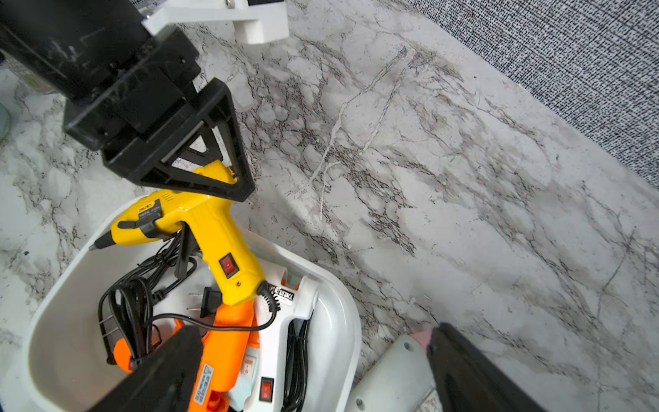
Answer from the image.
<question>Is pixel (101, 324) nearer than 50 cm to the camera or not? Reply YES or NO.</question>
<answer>YES</answer>
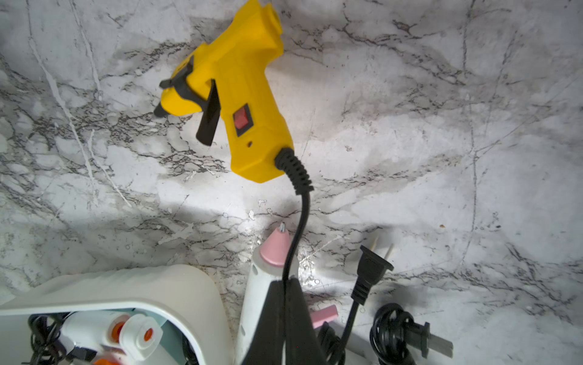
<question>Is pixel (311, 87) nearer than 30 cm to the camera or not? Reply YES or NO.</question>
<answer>YES</answer>
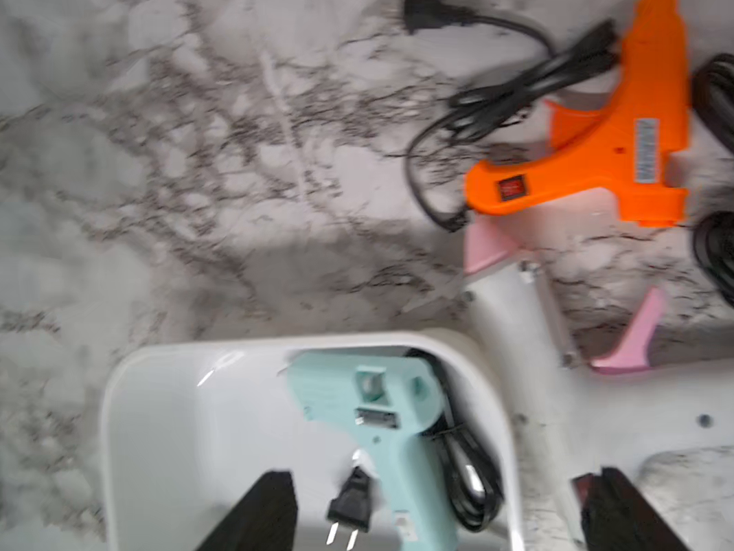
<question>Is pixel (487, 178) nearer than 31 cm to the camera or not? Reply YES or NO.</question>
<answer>YES</answer>
